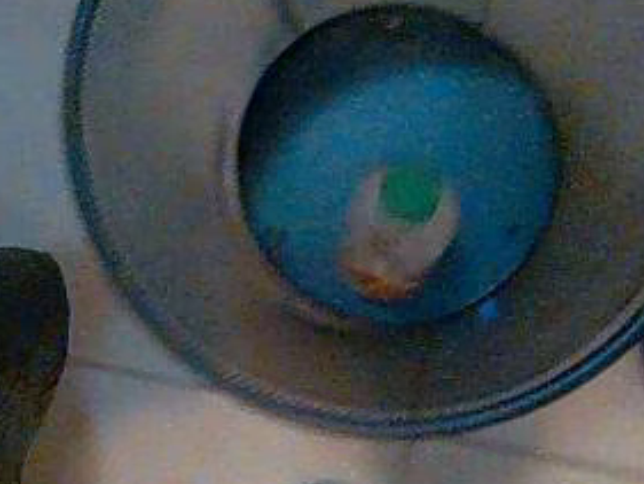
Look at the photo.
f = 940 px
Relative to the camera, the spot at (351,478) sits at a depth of 61.3 cm.
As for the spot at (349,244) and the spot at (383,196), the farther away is the spot at (349,244).
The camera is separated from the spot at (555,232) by 57.4 cm.
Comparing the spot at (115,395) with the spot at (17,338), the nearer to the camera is the spot at (17,338).
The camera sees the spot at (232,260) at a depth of 54.7 cm.
